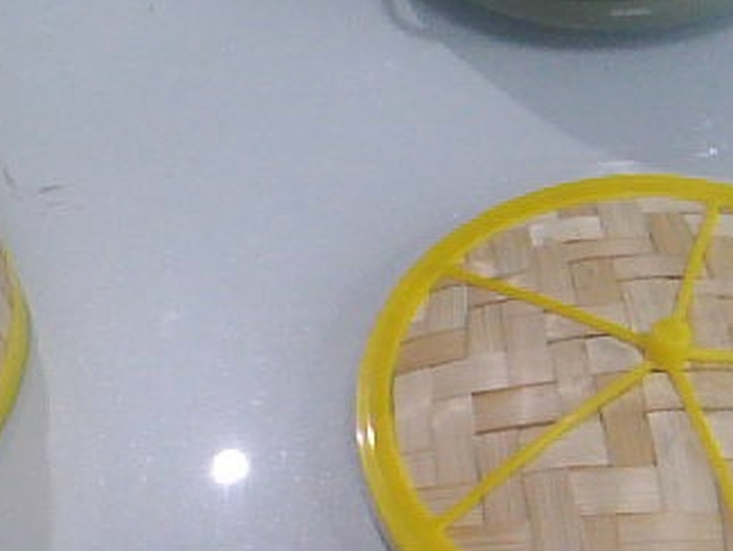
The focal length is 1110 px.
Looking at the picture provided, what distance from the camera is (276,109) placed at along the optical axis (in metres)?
0.543

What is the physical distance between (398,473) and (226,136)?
21.6cm

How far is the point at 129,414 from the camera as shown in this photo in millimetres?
433

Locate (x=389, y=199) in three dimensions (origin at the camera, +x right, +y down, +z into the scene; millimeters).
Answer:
(10, -34, 499)

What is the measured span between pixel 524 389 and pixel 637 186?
0.122 meters

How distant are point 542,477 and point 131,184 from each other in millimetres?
250

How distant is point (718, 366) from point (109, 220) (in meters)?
0.272

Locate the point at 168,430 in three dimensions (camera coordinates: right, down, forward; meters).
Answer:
(-0.077, 0.060, 0.427)

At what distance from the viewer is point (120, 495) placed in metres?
0.410

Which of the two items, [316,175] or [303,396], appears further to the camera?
[316,175]

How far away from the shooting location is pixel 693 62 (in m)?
0.543

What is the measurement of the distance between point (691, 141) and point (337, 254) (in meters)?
0.170

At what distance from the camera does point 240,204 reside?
50.3 cm

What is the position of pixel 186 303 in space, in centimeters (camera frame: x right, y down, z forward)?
(-7.6, 1.2, 46.8)

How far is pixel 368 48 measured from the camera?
568 mm

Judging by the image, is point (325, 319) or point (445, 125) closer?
point (325, 319)

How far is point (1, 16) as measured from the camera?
606 millimetres

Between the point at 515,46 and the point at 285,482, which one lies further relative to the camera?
the point at 515,46

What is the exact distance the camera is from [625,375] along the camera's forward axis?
1.251 ft

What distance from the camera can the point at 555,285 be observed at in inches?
16.48

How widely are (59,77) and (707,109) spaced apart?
0.317 metres

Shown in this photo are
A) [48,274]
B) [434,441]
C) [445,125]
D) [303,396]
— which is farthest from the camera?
[445,125]

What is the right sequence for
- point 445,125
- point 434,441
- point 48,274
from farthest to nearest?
point 445,125 → point 48,274 → point 434,441
